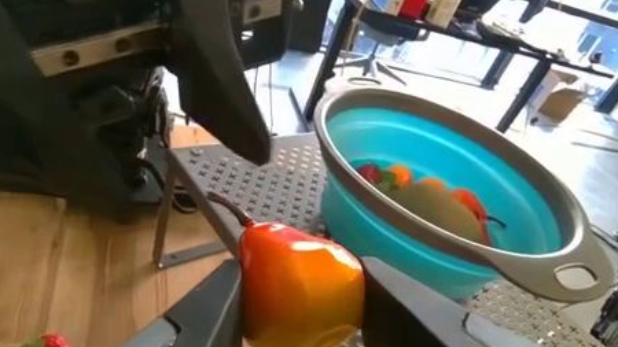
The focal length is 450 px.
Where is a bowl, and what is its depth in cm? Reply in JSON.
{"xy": [385, 128], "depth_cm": 38.9}
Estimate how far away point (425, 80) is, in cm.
368.2
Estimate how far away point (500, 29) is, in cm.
227.6
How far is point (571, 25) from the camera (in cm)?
371.8
